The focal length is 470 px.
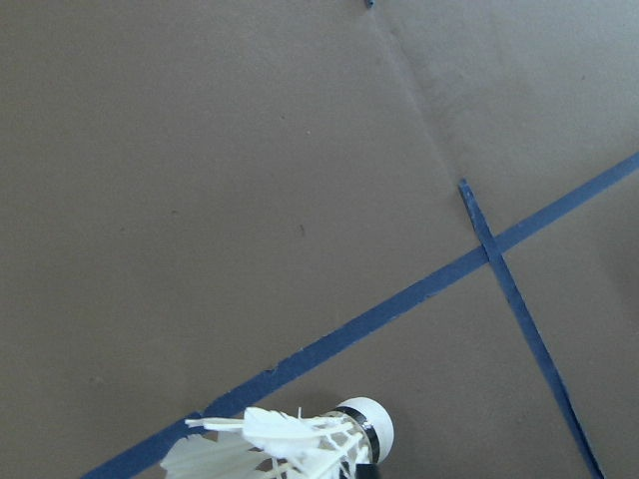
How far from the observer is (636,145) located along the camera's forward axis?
0.324 metres

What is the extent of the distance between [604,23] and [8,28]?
1.210ft

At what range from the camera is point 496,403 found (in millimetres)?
246

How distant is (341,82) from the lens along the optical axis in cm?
24.9

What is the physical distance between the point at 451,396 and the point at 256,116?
17.0 centimetres

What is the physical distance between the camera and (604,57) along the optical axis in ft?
1.077

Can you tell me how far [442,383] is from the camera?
23.7 cm

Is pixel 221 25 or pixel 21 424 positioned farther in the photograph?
pixel 221 25

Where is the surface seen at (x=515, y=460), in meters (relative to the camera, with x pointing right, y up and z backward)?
(0.102, -0.110, -0.244)

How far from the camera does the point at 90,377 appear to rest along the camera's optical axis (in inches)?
7.23

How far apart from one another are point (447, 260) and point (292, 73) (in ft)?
0.417

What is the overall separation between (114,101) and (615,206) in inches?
11.88

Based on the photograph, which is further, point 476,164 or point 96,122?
point 476,164

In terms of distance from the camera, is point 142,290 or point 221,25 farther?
point 221,25

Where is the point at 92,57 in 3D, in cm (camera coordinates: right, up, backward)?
(-10.0, 8.4, -20.6)

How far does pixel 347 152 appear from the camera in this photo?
24.2cm

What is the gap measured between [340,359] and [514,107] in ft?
0.624

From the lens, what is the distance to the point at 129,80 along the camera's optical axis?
21.0 centimetres

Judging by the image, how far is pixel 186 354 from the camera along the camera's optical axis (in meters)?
0.197

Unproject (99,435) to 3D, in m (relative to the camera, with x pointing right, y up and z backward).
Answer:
(-0.085, -0.072, -0.181)

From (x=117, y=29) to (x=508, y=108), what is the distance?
0.221 metres

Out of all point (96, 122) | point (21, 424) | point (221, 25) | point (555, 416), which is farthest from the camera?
point (555, 416)

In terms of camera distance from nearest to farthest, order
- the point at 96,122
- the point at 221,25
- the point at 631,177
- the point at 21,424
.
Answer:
the point at 21,424
the point at 96,122
the point at 221,25
the point at 631,177
